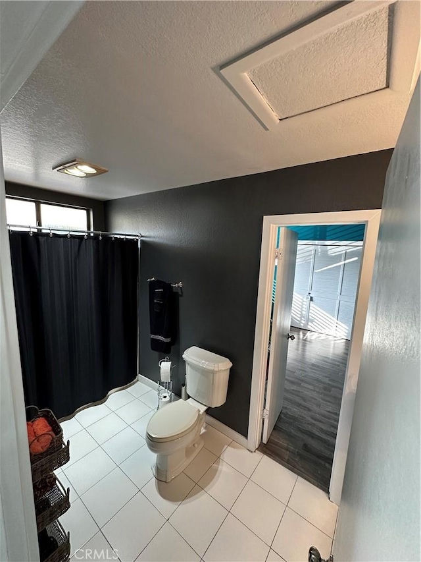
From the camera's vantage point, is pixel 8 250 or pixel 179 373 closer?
pixel 8 250

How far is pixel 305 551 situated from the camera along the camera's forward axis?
126cm

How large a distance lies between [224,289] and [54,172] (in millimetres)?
1697

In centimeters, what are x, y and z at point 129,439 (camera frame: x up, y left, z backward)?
(-145, 74, -198)

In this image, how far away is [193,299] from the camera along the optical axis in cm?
216

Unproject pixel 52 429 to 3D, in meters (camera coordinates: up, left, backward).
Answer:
(-0.77, 0.82, -1.12)

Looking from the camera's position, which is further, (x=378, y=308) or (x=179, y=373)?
(x=179, y=373)

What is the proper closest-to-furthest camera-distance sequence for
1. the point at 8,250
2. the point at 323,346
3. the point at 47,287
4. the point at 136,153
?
the point at 8,250
the point at 136,153
the point at 47,287
the point at 323,346

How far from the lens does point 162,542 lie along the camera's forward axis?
4.19 ft

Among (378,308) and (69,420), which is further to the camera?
(69,420)

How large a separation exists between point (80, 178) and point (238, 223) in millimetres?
1414

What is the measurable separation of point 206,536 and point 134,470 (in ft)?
2.29

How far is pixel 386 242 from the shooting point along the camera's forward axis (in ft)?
2.10

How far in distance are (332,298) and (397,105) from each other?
452cm

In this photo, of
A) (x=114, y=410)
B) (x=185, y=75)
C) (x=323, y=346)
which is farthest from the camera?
(x=323, y=346)

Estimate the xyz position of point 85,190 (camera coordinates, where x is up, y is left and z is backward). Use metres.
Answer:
(0.97, 1.35, -2.33)

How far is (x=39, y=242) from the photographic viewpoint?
1.85m

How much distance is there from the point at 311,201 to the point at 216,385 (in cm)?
162

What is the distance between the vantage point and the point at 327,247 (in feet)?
15.7

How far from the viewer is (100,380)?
2.41m

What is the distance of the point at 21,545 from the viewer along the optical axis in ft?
2.00

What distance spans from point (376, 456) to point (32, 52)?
1.10 metres

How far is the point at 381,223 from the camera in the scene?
32.6 inches
